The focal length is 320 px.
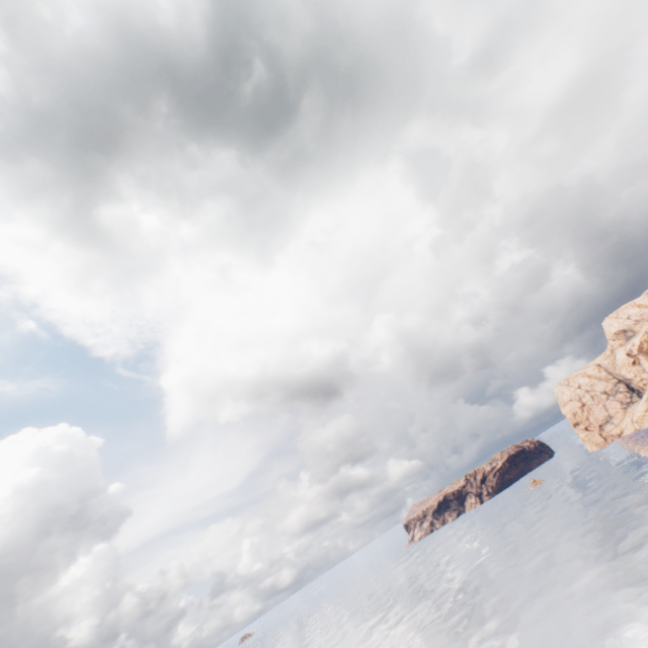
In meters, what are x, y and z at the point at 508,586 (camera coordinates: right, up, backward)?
(36.89, -52.46, -64.69)

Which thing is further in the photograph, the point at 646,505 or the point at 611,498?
the point at 611,498

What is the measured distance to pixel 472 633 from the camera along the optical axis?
5641 cm

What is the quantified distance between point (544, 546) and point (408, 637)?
36.2 m

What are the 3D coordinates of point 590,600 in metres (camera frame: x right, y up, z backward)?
(37.44, -38.86, -45.47)

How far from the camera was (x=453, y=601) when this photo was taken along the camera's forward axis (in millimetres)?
74312

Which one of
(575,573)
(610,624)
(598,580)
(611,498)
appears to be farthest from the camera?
(611,498)

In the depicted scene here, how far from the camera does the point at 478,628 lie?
186ft

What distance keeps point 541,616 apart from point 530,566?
71.6 ft

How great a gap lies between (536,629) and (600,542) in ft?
77.6

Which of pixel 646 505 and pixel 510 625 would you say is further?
pixel 646 505

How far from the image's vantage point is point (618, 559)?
167 feet

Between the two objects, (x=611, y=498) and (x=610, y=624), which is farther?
(x=611, y=498)

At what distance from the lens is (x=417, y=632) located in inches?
2778

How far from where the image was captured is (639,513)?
2370 inches

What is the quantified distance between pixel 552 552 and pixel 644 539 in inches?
817

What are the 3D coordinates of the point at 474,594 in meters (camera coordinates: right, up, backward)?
(32.98, -59.40, -71.06)

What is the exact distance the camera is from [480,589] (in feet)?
235

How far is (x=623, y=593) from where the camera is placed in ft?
140

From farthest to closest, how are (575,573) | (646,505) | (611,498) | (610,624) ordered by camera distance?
(611,498) > (646,505) > (575,573) > (610,624)

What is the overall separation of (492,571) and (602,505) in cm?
2952

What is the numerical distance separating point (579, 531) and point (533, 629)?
32.3 meters

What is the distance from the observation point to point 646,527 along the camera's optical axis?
54594 mm
